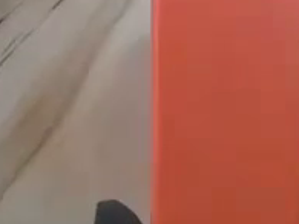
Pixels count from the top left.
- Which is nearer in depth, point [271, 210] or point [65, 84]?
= point [271, 210]
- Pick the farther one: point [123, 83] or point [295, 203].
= point [123, 83]
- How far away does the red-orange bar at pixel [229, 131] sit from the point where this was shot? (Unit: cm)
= 9.0
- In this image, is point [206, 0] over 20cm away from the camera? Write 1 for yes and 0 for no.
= 0
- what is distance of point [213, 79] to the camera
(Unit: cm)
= 9.1
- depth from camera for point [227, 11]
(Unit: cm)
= 9.1
